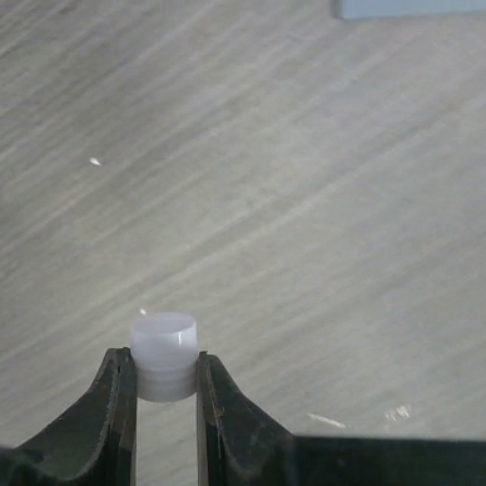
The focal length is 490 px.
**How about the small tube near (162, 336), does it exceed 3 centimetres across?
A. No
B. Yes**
A.

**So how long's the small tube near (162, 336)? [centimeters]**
2.5 centimetres

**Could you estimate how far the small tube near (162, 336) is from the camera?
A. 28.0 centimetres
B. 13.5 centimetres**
B.

